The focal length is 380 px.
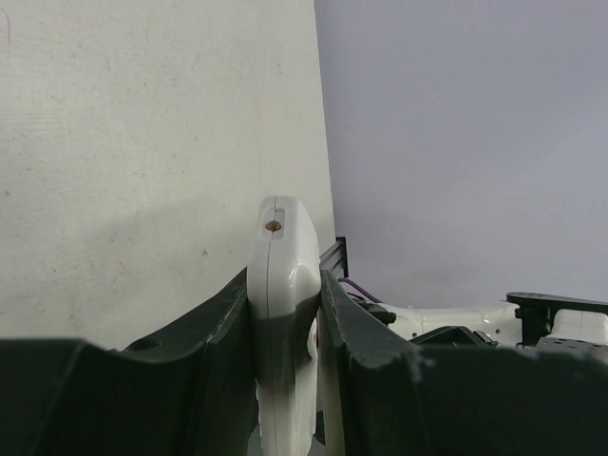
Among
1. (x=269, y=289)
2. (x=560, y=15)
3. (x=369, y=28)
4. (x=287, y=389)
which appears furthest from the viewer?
(x=369, y=28)

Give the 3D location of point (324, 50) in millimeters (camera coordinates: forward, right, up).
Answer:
(726, 44, 354)

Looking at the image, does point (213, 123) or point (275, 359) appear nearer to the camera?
point (275, 359)

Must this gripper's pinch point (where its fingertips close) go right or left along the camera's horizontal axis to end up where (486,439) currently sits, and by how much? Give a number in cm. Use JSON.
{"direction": "right", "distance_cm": 1.9}

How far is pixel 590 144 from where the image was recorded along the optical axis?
0.60m

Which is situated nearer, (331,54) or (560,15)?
(560,15)

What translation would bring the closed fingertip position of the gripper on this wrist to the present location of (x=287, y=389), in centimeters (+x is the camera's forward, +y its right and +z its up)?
(-2.1, 0.0, -3.7)

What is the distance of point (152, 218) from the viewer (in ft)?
1.05

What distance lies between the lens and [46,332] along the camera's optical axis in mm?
236

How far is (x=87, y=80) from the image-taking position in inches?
10.38

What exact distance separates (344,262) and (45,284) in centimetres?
64.1

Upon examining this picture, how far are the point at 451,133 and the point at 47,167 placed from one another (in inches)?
25.01

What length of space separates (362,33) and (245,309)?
0.72 metres

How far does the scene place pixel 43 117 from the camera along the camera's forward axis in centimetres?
23.5

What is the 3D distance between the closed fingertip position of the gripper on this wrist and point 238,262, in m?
0.30

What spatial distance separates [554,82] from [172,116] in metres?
0.61

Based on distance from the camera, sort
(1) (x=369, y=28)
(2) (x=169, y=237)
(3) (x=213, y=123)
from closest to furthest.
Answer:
(2) (x=169, y=237) → (3) (x=213, y=123) → (1) (x=369, y=28)

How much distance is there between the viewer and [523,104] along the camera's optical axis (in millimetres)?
624

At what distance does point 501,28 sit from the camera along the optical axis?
610 mm

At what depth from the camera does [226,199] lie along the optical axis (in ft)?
1.38

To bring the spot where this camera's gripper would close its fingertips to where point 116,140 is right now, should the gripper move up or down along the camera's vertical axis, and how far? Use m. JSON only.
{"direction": "up", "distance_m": 0.088}

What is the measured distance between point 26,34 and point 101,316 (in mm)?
190

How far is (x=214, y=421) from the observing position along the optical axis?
70mm

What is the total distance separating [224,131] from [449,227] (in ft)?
1.61

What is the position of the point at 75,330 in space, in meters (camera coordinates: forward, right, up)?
(0.254, -0.156, -0.067)

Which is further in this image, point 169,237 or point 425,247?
point 425,247

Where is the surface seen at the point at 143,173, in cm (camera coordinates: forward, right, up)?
(31.2, -13.3, 4.9)
